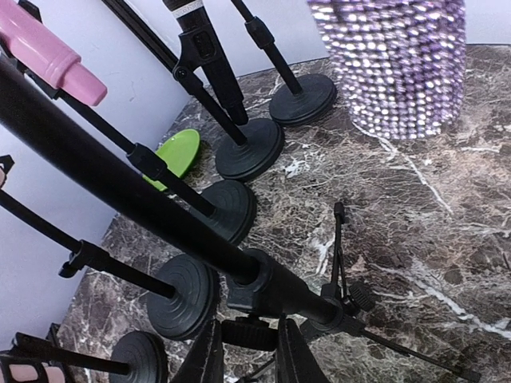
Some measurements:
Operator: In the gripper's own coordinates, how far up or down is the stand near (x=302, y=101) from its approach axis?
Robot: 44 mm up
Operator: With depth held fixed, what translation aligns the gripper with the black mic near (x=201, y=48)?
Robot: 54 mm left; 114 mm up
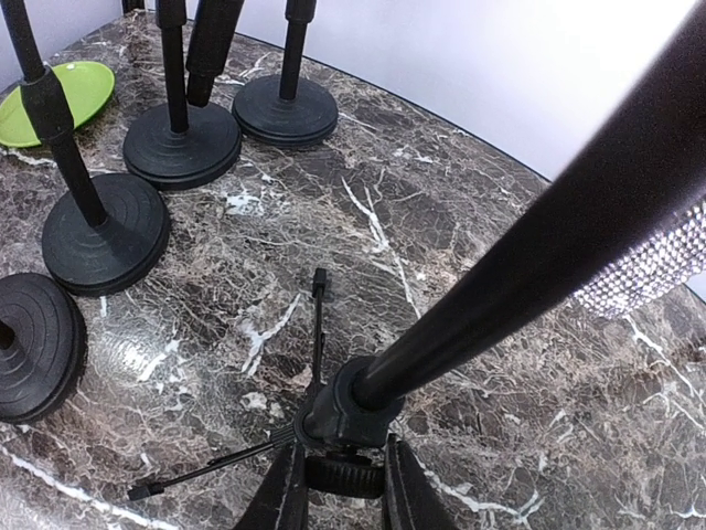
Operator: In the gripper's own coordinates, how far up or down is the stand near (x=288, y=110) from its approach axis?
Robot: 74 mm up
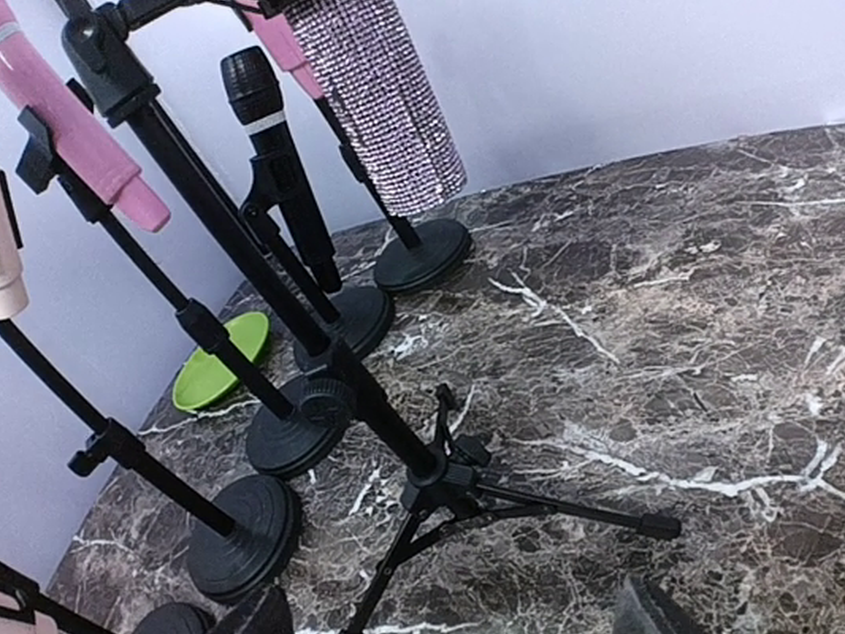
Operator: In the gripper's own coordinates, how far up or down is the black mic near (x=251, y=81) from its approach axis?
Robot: 107 mm up
